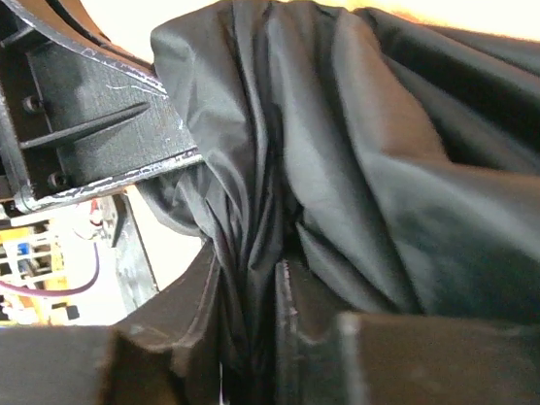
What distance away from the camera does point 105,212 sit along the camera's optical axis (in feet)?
1.451

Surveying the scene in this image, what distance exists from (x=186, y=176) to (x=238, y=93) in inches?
1.58

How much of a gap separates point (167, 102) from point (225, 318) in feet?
0.258

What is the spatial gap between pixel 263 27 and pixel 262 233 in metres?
0.065

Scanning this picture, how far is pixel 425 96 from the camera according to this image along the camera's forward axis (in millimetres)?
115

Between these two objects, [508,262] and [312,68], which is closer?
[508,262]

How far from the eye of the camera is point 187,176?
0.148m

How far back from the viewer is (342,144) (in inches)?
4.54

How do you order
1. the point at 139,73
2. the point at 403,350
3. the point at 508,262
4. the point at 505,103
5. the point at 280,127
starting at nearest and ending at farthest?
the point at 403,350 → the point at 508,262 → the point at 505,103 → the point at 280,127 → the point at 139,73

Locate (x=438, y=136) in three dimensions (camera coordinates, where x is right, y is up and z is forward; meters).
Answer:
(0.043, 0.017, 0.109)

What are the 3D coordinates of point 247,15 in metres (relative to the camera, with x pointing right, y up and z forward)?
(-0.007, 0.059, 0.130)

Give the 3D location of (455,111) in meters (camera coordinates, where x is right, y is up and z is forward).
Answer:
(0.048, 0.024, 0.110)

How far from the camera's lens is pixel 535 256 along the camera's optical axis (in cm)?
7.3

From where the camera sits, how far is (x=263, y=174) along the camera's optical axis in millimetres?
120

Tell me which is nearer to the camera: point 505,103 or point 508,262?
point 508,262

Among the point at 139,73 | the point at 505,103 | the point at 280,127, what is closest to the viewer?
the point at 505,103

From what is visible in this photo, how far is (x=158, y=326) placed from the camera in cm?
7.2

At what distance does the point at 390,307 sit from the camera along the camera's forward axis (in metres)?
0.105

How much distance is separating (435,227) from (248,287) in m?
0.051

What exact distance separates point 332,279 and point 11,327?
0.294 feet

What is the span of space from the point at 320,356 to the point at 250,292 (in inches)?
2.81

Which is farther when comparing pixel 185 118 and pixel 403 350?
pixel 185 118

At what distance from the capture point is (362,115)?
4.34 inches
